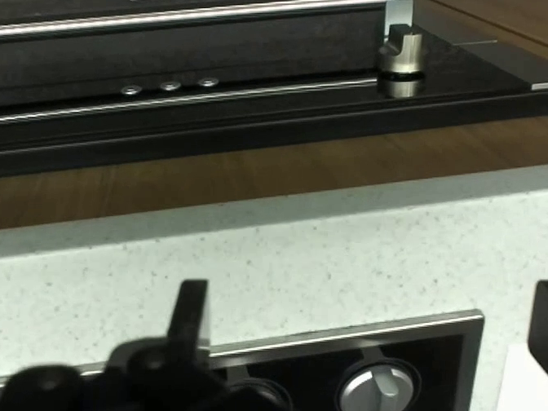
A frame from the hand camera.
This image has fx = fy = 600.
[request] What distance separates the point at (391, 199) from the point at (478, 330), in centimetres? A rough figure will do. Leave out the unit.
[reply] 10
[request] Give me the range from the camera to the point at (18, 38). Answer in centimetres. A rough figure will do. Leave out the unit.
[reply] 50
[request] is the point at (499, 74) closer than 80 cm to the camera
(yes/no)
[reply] Yes
